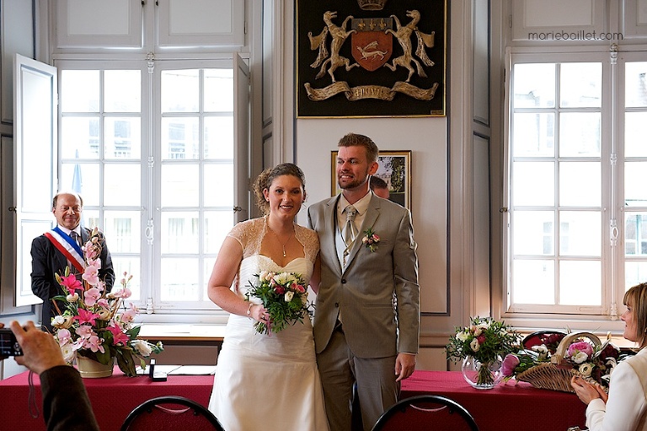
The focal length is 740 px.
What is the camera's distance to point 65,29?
6.25m

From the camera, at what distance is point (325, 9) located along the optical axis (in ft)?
18.5

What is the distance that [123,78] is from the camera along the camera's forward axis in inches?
247

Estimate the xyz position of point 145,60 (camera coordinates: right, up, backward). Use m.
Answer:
(-1.51, 1.31, -6.24)

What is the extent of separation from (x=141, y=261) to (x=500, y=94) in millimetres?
3284

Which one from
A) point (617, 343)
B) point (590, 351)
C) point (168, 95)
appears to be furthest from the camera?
point (168, 95)

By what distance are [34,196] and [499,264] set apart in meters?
3.75

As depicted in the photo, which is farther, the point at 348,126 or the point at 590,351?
the point at 348,126

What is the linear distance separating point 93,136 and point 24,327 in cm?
515

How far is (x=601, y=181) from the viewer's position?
597 centimetres

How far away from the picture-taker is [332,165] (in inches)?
222

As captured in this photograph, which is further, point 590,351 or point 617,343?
point 617,343

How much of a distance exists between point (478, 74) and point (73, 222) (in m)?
3.25

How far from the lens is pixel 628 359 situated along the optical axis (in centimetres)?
231

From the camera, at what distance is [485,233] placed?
5.94 m

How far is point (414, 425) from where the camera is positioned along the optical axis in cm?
248

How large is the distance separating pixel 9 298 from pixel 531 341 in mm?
3947

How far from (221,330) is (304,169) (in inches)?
55.8

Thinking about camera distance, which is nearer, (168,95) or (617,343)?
(617,343)

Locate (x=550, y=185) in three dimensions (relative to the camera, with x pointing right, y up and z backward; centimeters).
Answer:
(186, 24, -604)

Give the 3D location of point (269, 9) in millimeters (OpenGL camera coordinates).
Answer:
(-447, 1690, -6070)

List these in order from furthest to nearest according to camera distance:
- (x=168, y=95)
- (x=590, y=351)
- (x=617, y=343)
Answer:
(x=168, y=95) > (x=617, y=343) > (x=590, y=351)

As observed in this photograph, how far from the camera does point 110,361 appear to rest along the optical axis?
332cm
